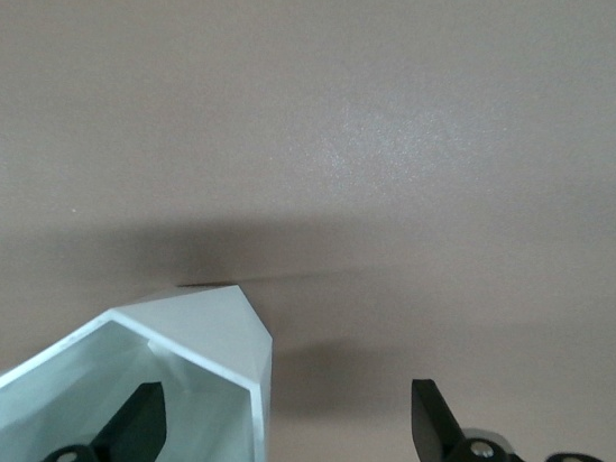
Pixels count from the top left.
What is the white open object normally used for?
It looks like an open container, normally used for holding things.
what is distance of point (235,251) to the camera
Round it. Reply in plain English.
Relative to the camera, point (235,251) sits at a depth of 0.21 meters.
What is the distance between the camera and point (270,310)? Round it. Reply in plain English.
Looking through the camera, point (270,310) is about 0.21 meters away.
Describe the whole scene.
A white, angular, hollow object sits at the lower left on a plain beige-grey surface. Two black gripper fingers reach in from the bottom edge, and soft shadows fall across the surface. The rest of the surface is empty.
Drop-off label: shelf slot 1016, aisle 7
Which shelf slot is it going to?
It is going to shelf slot 1016.
Tell me the distance between point (21,266) and the point @ (219,338). Round it. Reply in plain English.
Going straight from point (21,266) to the point @ (219,338) covers 0.12 meters.
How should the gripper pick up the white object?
Gently, by its rim.
